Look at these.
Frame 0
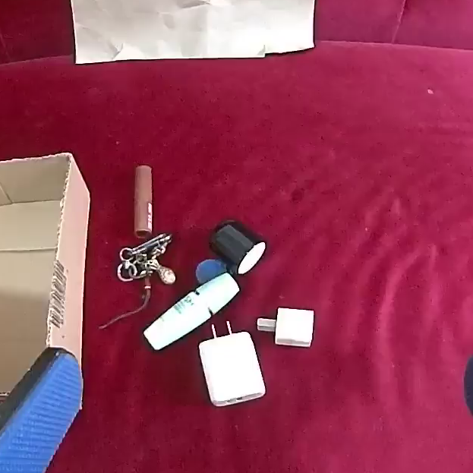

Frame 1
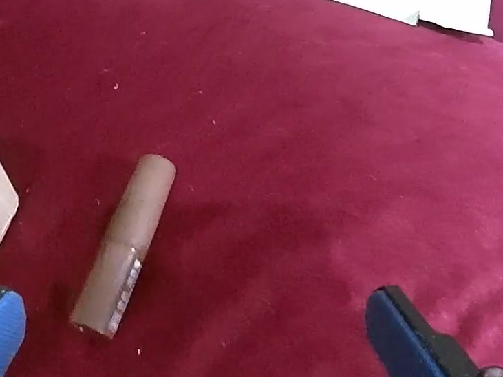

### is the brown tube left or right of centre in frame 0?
Left.

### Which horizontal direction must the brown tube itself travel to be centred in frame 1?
Right.

